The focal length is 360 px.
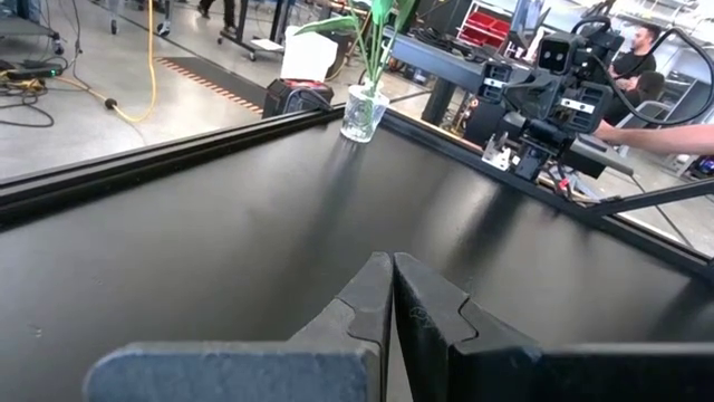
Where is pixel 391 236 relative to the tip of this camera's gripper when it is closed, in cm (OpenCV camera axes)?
(2.4, 1.6, 28.7)

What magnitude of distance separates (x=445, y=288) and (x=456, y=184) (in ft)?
1.763

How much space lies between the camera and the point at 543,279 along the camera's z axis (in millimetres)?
425

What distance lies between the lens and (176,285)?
25.3 centimetres

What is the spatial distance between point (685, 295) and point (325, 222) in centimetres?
53.8

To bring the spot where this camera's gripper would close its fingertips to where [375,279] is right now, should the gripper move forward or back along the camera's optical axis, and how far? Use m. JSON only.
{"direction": "back", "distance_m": 0.025}

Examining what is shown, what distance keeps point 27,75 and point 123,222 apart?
8.636 feet

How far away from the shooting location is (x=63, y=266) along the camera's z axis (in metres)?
0.236

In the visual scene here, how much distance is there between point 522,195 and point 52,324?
65.4cm

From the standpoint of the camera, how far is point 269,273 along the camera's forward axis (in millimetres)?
292

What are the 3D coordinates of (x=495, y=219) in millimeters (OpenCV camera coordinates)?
(198, 22, 528)

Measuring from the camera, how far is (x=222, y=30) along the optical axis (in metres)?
4.149

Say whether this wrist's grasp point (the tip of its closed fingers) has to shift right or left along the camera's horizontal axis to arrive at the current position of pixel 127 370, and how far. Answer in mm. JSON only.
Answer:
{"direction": "left", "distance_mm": 33}

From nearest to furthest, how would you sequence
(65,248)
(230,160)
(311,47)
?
(65,248), (230,160), (311,47)

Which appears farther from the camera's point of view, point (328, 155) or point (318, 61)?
point (318, 61)

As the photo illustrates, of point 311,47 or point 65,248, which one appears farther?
point 311,47

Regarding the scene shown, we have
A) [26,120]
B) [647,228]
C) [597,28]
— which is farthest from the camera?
[26,120]

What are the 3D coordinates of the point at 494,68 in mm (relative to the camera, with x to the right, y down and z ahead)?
(207, -209, 555)

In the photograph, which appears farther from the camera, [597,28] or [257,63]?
[257,63]

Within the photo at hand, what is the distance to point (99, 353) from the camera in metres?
0.198

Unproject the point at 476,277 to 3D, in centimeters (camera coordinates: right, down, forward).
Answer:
(12.4, 7.8, 38.3)

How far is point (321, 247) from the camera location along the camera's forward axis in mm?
341

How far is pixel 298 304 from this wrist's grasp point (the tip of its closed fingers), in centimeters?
18.2

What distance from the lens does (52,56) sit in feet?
7.908

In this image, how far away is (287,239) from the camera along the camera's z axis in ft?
1.096

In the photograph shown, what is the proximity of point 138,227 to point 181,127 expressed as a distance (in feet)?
7.141

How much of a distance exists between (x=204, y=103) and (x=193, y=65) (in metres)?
0.831
